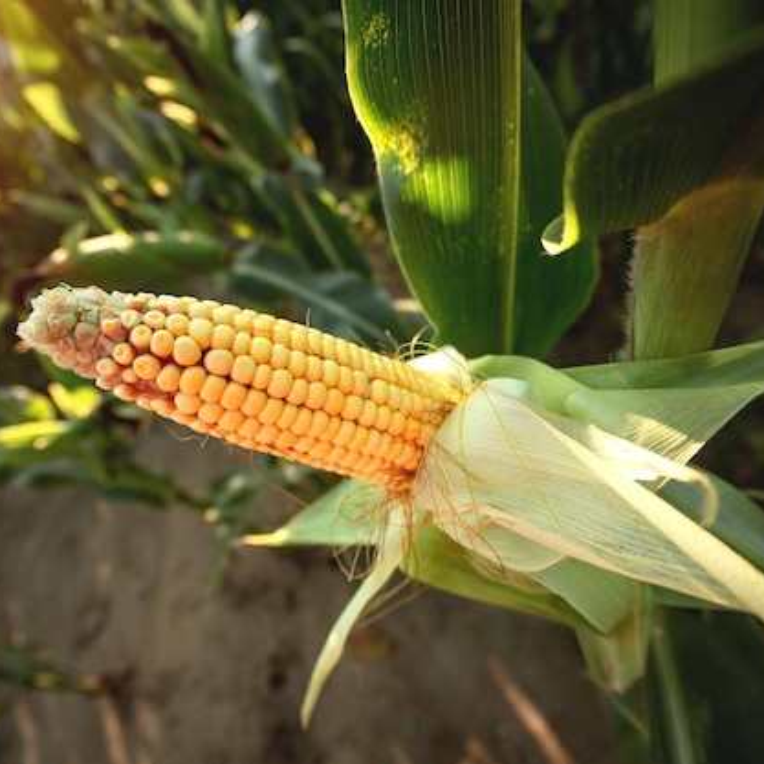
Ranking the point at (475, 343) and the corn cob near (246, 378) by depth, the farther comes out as the point at (475, 343).
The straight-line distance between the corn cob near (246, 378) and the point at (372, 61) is 13.1 cm.
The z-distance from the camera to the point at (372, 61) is 30.0 cm.
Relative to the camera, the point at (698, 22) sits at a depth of 26.9 cm.
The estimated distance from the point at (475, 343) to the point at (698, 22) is 17.3 cm.
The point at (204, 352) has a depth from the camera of 27.5 cm.
